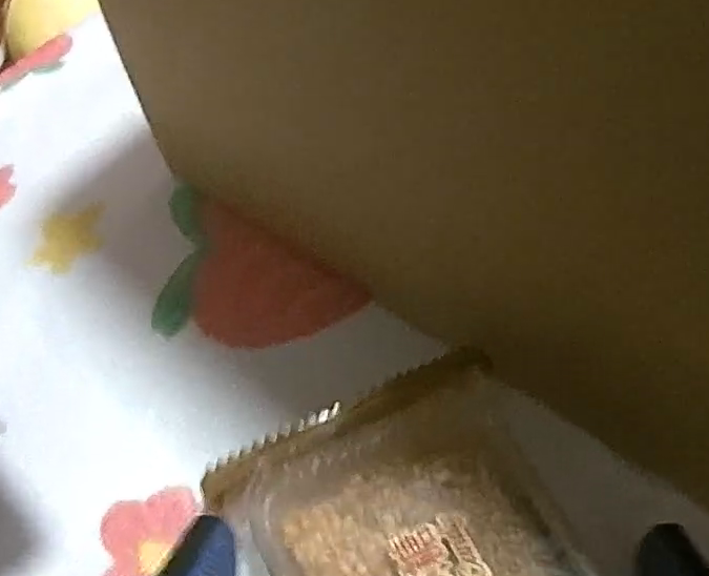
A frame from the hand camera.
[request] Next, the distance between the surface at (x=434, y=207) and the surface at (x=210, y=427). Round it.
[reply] 3 inches.
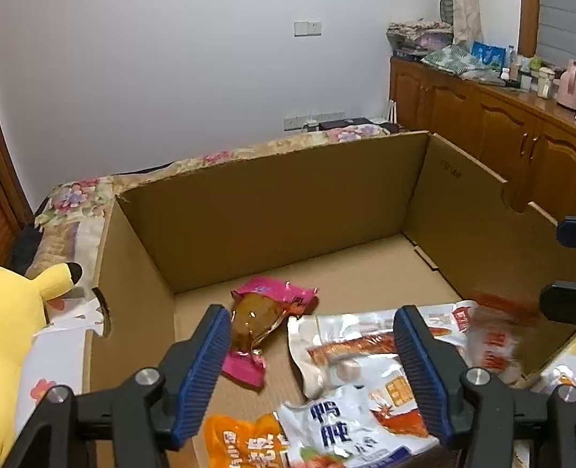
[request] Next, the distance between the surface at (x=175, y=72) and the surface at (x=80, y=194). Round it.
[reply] 38 inches.
